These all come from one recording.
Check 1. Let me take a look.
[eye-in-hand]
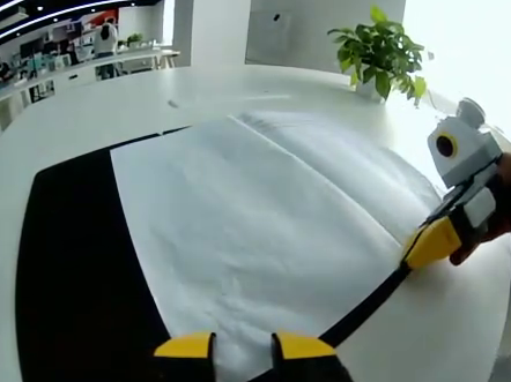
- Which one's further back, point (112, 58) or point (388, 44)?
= point (112, 58)
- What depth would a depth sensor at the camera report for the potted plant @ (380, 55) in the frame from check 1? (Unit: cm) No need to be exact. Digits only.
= 66
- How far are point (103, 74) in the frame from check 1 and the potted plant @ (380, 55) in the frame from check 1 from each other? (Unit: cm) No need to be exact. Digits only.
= 430
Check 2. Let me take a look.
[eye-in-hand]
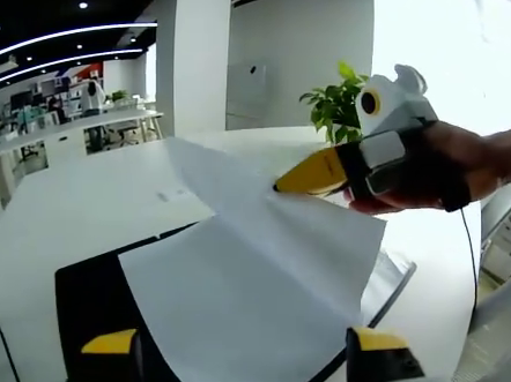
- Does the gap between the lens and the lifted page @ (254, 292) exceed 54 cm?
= no
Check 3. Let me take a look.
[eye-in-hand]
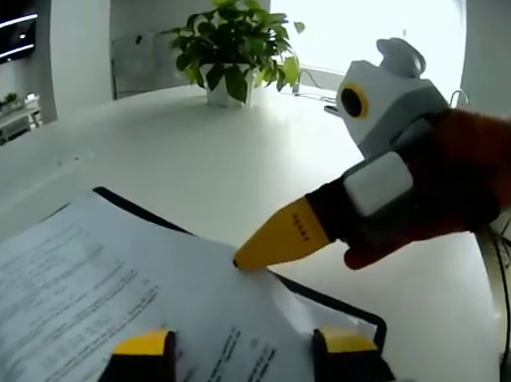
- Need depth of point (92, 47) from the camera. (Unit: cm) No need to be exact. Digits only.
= 185
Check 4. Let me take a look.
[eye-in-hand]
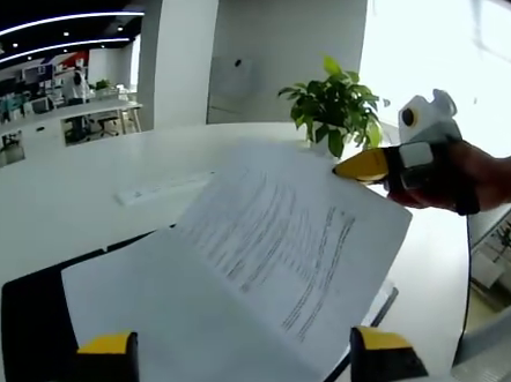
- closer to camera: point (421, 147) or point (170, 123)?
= point (421, 147)
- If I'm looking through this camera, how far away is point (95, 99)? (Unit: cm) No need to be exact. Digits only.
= 341
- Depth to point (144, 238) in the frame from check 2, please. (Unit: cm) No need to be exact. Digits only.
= 36
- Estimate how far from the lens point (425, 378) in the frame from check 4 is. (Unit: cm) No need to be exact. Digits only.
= 5
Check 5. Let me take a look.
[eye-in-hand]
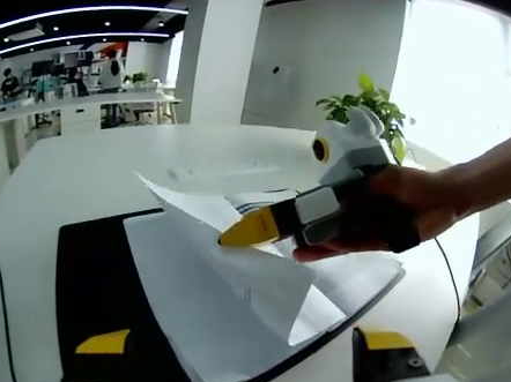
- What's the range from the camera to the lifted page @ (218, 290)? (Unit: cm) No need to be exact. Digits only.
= 26
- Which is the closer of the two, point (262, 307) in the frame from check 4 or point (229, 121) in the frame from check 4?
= point (262, 307) in the frame from check 4
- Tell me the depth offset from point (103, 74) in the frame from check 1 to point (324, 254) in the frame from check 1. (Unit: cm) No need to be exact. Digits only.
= -312
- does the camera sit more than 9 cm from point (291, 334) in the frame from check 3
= yes
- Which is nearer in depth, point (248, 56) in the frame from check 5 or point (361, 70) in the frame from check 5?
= point (361, 70) in the frame from check 5
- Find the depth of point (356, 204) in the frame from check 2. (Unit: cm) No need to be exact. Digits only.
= 18
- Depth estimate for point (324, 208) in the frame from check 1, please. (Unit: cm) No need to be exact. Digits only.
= 21
